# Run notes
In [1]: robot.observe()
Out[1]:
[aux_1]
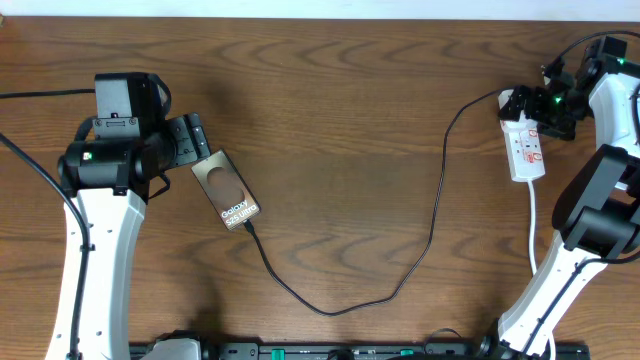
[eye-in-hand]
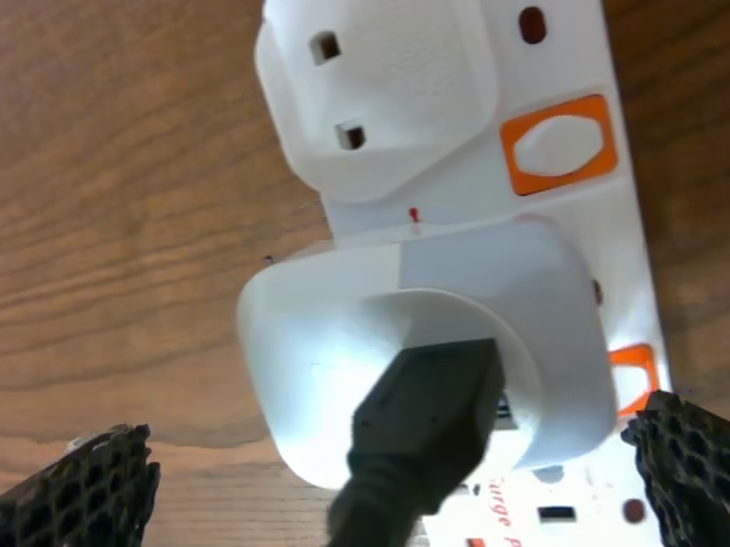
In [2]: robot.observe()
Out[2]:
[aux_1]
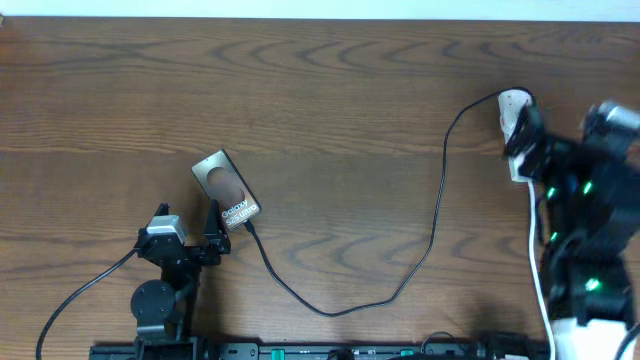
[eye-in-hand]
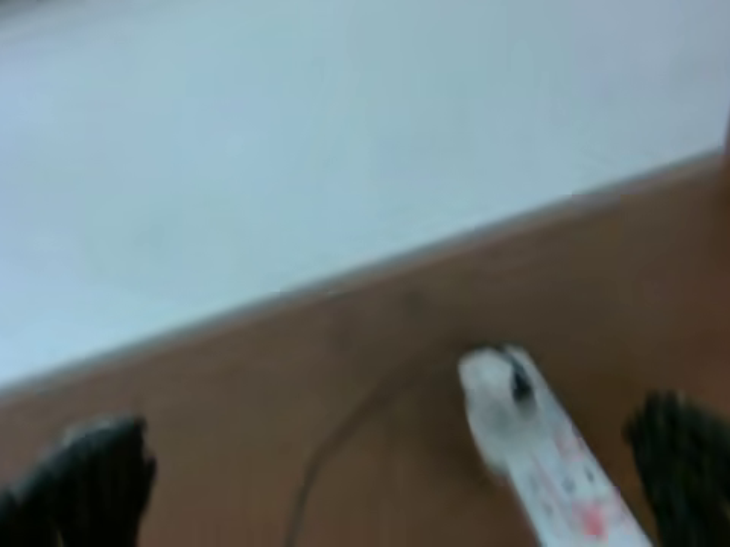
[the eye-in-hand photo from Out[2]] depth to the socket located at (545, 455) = 15 inches
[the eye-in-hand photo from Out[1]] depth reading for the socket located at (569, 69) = 4 inches
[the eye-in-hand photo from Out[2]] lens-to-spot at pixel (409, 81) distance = 20 inches
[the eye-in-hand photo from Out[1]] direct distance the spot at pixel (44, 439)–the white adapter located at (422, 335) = 9 inches
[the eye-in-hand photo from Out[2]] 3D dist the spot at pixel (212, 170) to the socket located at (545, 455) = 16 inches
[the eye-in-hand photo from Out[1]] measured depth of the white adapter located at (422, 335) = 3 inches
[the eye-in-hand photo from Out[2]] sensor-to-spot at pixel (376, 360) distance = 21 inches
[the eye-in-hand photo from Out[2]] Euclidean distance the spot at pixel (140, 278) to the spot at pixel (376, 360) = 12 inches
